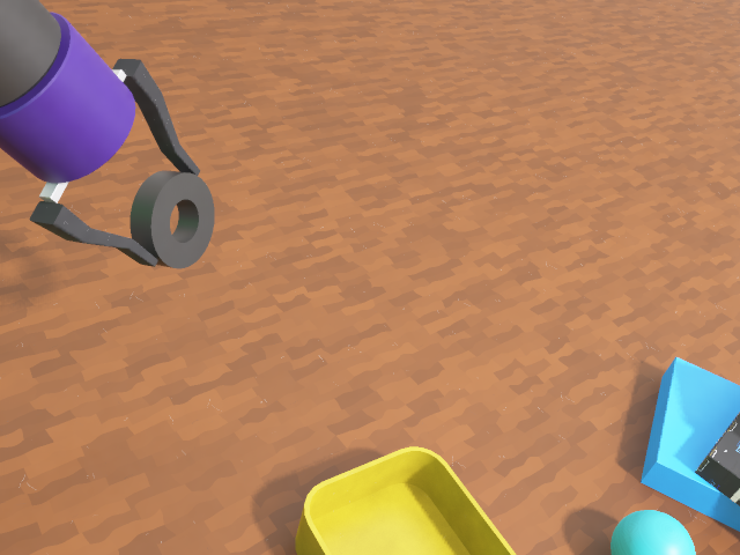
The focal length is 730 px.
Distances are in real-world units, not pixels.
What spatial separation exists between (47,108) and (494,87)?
3.625ft

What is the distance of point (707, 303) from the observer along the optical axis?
971 mm

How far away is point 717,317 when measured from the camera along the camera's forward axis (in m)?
0.95

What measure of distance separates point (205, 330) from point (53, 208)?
33.2cm

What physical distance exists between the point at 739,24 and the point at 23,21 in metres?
2.18

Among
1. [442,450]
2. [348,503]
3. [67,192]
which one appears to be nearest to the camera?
[348,503]

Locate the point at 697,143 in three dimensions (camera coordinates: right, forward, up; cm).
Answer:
(61.5, 136.7, 25.1)

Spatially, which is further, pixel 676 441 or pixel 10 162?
pixel 10 162

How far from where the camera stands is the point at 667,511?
69.2cm

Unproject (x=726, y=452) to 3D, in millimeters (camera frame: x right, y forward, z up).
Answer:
(332, 678, -163)

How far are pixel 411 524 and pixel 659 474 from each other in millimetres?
254

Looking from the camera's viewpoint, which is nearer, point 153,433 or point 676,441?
point 153,433

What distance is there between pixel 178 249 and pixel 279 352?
0.24m

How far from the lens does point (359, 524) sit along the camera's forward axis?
24.07 inches

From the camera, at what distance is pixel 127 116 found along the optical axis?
0.43 m

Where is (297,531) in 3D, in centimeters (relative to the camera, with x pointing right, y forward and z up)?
(-5.8, 58.3, -20.3)

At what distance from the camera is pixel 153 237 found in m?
0.50

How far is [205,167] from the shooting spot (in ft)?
3.20

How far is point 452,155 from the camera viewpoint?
113.9 centimetres

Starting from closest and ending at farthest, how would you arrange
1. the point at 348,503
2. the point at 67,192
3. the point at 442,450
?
1. the point at 348,503
2. the point at 442,450
3. the point at 67,192

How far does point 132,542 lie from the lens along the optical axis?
56.3cm

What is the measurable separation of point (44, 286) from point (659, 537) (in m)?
0.62
